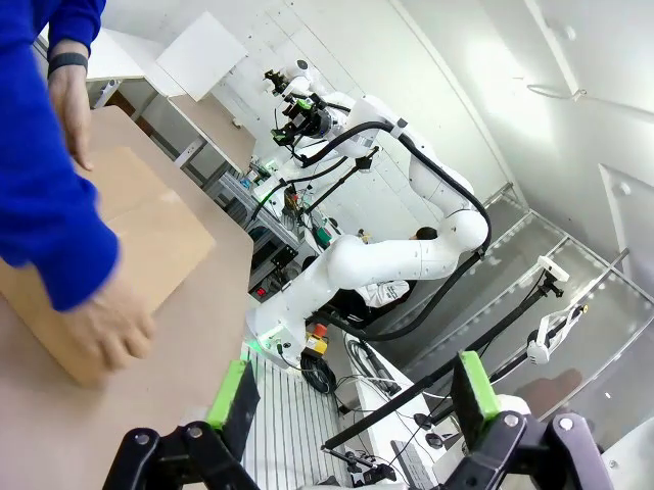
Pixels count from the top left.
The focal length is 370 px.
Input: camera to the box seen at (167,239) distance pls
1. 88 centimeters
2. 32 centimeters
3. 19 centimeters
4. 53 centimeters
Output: 4.
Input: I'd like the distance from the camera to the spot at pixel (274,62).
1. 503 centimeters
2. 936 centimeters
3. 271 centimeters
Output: 3.
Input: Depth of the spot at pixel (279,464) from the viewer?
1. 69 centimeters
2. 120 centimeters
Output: 1.
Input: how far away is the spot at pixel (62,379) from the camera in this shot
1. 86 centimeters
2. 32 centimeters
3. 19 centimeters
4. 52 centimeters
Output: 2.
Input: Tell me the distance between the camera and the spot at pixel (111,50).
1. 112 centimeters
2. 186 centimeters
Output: 1.
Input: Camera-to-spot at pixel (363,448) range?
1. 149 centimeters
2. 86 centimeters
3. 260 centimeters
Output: 2.
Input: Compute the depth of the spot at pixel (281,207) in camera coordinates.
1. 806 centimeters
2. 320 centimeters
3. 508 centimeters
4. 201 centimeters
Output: 4.
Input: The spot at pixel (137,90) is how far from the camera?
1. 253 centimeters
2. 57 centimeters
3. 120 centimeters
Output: 1.
